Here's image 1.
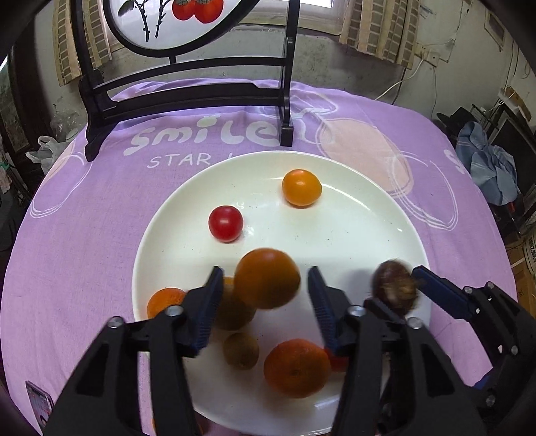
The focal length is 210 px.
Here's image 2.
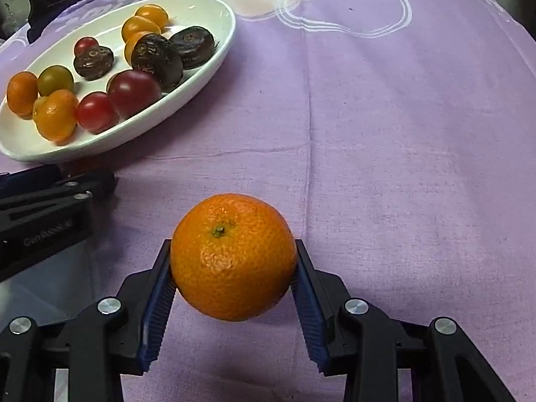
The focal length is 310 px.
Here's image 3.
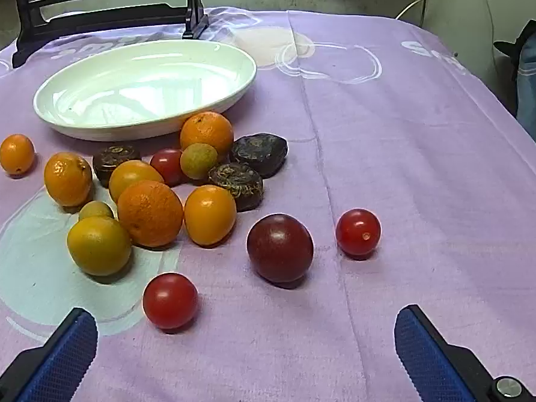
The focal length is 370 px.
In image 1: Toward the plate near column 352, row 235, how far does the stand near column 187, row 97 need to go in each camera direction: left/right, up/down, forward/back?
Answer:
Right: 21.0 cm / down: 21.2 cm / back: 7.9 cm
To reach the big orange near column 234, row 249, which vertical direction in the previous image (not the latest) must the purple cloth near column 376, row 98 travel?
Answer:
Down
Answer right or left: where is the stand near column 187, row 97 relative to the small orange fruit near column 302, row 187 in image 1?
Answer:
Left
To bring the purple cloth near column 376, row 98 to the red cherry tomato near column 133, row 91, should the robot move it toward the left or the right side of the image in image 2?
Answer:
Left
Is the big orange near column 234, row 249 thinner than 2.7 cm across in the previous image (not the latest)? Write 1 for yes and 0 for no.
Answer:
0
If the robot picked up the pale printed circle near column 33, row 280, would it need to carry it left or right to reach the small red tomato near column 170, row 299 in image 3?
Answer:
Right
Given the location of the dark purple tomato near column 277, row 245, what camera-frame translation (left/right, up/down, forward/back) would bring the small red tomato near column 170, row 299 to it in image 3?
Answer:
Right: 5.6 cm / up: 2.7 cm / forward: 1.9 cm
